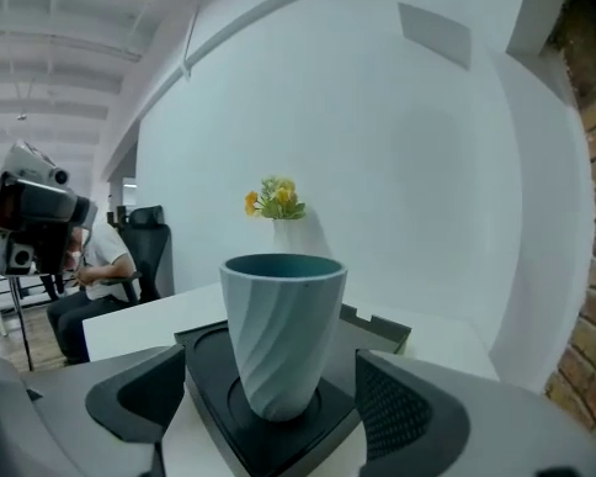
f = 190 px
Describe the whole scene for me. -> A gripper's two dark-padded fingers are open around a ridged cup on a black tray, which sits on a white table. Behind it are yellow flowers in a white vase against a white wall. On the left there's some robotic-looking equipment, a seated person and a black office chair, and a brick wall shows at the right edge.
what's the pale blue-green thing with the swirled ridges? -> It's a cup with a tapered shape and an open top.
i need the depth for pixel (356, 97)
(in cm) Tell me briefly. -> Looks like 50.7 cm.
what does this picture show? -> A gripper's view of a cup on a black tray on a white table, with a small vase of yellow flowers behind it.
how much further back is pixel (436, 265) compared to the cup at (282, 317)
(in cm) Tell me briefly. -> By about 35.9 cm.
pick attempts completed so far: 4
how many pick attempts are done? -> 4 pick attempts have been completed so far.
